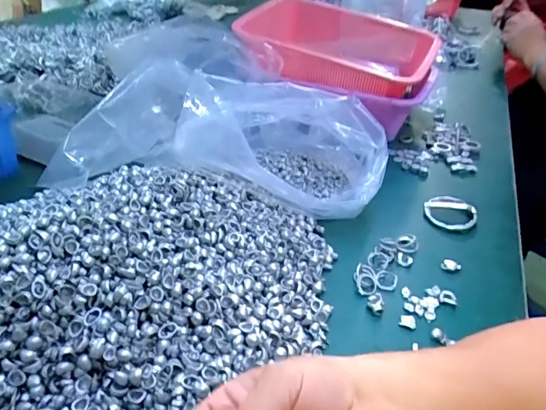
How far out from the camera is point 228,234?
0.42 m

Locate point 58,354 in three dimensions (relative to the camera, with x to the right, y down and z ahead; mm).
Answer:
(-152, 106, 317)

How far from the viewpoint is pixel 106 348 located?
323mm

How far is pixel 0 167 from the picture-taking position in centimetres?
55.7

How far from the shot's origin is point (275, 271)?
41.2 centimetres

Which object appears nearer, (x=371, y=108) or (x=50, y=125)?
(x=371, y=108)

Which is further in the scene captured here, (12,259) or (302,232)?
(302,232)

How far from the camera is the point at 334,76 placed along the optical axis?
698 mm

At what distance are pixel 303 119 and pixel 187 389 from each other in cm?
33.9

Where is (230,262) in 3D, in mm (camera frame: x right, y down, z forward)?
(-39, 52, 405)

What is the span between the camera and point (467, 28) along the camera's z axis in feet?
3.21

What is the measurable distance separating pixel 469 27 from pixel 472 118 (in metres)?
0.24

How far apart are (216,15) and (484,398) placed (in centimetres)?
132.1

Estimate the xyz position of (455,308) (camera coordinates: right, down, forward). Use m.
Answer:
(0.166, 0.094, 0.410)

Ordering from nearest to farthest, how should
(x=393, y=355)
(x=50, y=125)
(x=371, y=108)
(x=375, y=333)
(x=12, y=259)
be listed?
(x=393, y=355) → (x=12, y=259) → (x=375, y=333) → (x=371, y=108) → (x=50, y=125)

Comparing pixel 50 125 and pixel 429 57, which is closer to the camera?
pixel 429 57

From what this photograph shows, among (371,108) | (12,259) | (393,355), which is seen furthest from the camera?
(371,108)

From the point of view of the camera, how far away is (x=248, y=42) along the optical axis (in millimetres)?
663

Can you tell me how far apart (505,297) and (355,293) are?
0.14m

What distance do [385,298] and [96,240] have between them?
0.863ft

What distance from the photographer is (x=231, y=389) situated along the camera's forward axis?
0.25m

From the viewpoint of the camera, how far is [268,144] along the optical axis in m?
0.61

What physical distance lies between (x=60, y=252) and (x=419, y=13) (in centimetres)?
65.3
